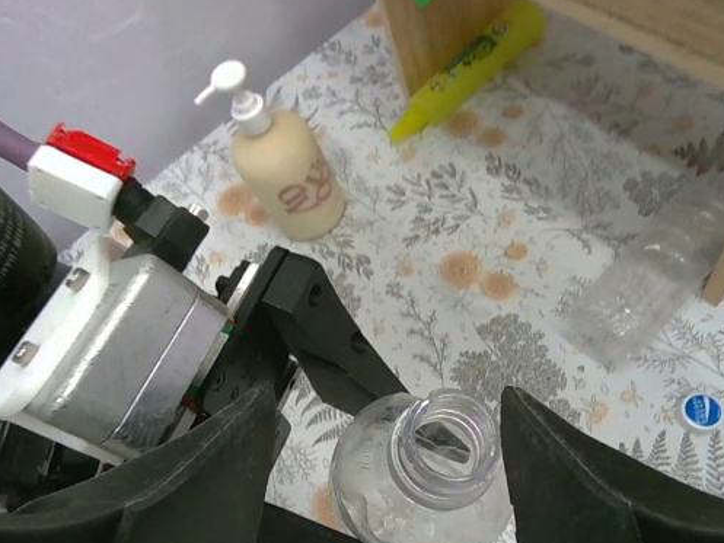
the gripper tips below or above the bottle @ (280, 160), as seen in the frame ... below
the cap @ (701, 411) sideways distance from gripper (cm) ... 23.0 right
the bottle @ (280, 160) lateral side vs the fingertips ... left
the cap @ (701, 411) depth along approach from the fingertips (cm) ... 14.3
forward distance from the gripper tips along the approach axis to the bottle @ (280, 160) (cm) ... 35.1
